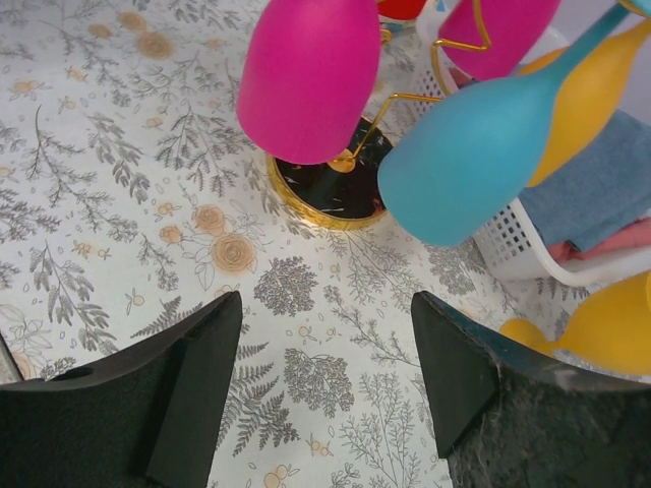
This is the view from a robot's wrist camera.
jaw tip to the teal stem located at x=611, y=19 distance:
17 centimeters
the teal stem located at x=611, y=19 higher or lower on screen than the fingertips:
higher
